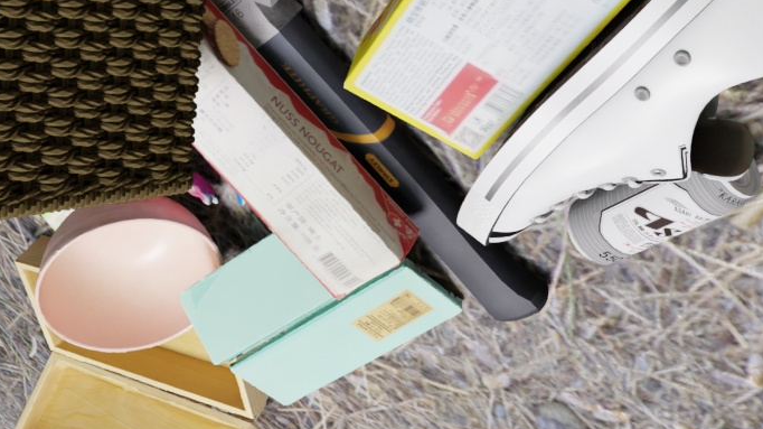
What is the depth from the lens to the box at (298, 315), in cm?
77.7
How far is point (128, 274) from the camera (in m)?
0.807
